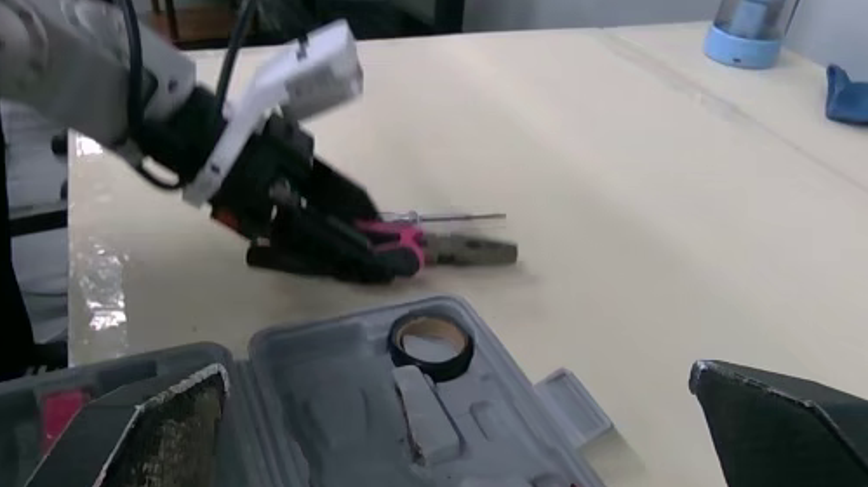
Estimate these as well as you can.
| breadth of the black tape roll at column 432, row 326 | 45 mm |
